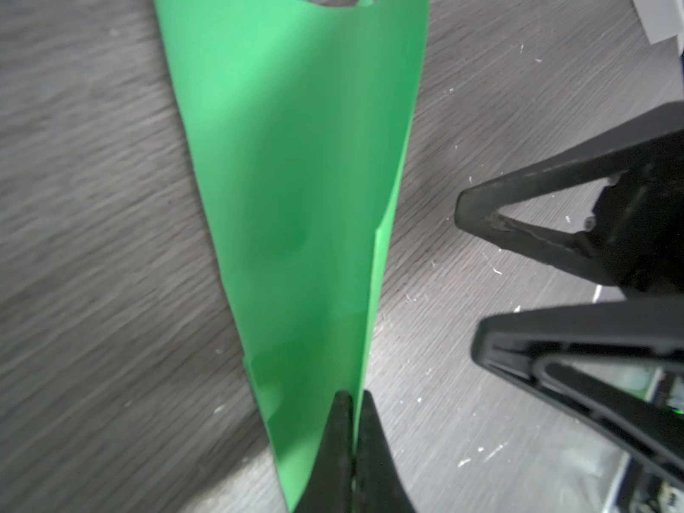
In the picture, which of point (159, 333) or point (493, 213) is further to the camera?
point (493, 213)

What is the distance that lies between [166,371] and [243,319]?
2.4cm

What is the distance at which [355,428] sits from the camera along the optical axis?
0.259 feet

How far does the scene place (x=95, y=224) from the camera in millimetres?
75

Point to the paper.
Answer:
(298, 178)

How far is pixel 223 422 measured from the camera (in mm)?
94

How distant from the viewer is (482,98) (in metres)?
0.143

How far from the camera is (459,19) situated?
5.23 inches

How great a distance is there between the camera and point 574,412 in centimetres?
7.1

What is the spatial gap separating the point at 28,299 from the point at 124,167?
3.6 cm

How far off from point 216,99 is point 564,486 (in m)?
0.302

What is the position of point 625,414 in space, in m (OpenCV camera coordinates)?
(0.066, 0.034, 0.066)

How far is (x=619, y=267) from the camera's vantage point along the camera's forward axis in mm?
114

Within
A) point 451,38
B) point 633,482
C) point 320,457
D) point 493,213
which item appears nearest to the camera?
point 320,457

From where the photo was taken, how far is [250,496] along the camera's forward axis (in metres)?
0.100

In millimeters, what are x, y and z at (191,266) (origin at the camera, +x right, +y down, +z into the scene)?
(-44, 3, 87)

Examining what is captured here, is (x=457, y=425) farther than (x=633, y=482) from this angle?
No

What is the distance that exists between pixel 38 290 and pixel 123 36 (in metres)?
0.064
